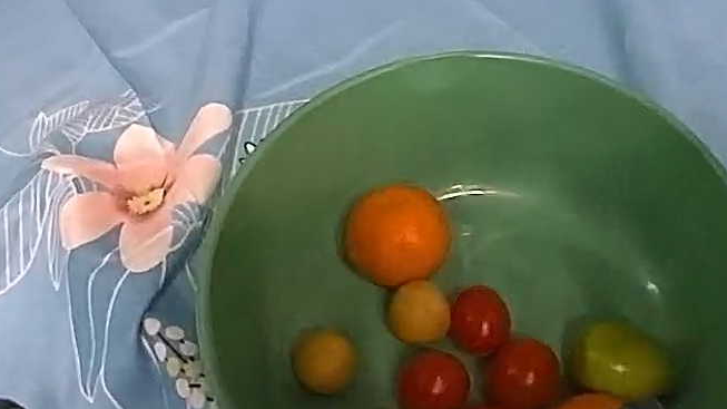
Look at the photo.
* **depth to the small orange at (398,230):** 284 mm.
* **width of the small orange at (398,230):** 46 mm.
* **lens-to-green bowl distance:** 303 mm.
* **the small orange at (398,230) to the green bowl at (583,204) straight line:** 92 mm.
